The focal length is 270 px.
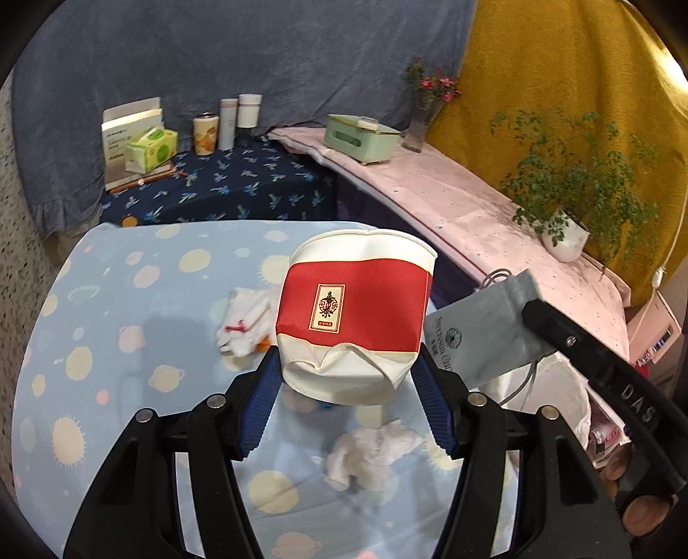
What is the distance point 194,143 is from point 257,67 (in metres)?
0.34

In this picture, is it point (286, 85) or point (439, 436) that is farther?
point (286, 85)

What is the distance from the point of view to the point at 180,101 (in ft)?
1.93

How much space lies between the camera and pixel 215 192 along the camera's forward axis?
56.9 cm

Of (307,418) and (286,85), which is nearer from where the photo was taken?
(307,418)

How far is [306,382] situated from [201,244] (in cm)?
36.6

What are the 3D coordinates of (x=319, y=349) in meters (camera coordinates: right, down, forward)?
(-0.011, 0.031, 0.114)

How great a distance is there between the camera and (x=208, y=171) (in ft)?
2.11

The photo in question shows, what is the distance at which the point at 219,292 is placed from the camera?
1.080 ft

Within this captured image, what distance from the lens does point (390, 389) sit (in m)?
0.11

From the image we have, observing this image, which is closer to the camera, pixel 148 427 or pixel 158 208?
pixel 148 427

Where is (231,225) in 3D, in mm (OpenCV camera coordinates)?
(-204, -97, 437)

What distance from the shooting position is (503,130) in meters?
0.81

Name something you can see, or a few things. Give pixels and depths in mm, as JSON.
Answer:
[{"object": "crumpled white tissue", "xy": [373, 451], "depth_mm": 228}, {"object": "pouch", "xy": [485, 330], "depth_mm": 152}, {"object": "crumpled red-and-white paper cup", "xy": [354, 318], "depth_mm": 123}, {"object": "table", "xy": [128, 301], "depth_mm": 276}]

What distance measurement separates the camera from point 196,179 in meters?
0.60

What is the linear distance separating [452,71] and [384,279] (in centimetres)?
120.3

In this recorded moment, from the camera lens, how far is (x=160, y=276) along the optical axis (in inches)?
12.58
